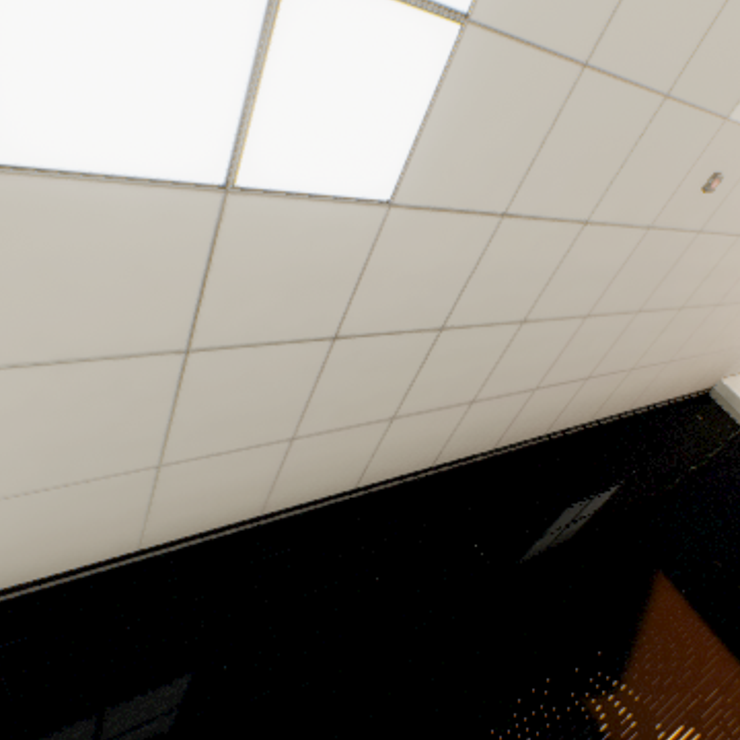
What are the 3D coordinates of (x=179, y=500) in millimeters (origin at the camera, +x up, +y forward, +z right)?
(-483, 2436, -669)

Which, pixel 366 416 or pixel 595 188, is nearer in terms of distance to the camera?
pixel 595 188

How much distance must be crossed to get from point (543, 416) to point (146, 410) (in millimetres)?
2454

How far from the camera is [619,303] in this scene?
129 inches

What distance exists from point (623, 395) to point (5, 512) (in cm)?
366

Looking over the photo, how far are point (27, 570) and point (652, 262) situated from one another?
9.52ft

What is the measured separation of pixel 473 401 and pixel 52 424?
186 centimetres

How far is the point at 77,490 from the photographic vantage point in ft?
6.93

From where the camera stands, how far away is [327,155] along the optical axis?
174 cm

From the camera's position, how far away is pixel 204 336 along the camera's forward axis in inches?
76.5

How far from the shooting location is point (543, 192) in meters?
2.30

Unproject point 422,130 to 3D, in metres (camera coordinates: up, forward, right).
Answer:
(0.63, 1.84, 0.15)

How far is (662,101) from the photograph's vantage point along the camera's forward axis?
2297 mm

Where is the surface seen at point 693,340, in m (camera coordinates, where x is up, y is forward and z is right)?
(0.20, 4.33, 2.24)

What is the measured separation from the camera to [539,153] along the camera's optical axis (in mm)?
2145

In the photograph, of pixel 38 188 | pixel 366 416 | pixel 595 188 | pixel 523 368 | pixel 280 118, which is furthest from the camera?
pixel 523 368

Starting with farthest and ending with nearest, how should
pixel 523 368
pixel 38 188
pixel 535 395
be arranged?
pixel 535 395 > pixel 523 368 > pixel 38 188

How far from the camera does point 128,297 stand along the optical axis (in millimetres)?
1723

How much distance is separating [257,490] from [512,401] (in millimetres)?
1448

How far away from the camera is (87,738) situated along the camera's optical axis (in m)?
2.06

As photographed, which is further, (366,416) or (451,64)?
(366,416)

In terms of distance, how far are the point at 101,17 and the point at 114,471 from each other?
1.30 metres

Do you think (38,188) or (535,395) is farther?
(535,395)
